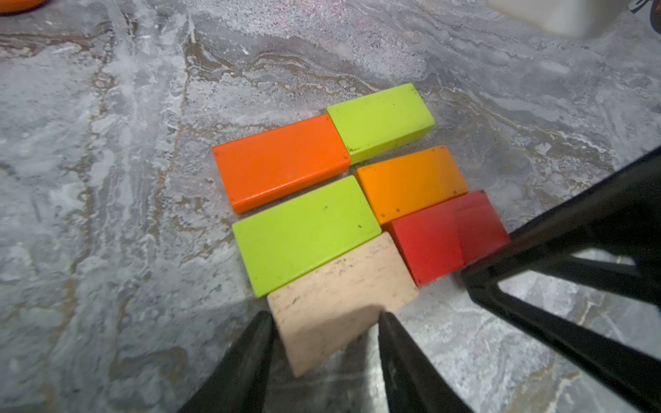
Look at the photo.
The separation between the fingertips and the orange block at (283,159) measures seven centimetres.
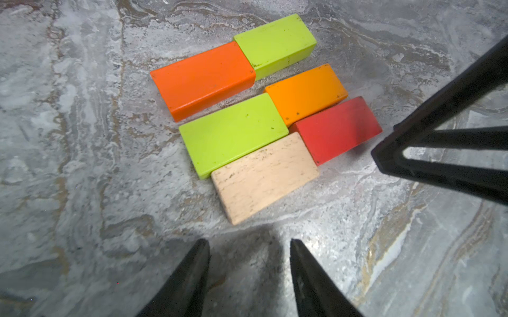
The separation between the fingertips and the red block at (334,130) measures eight centimetres.
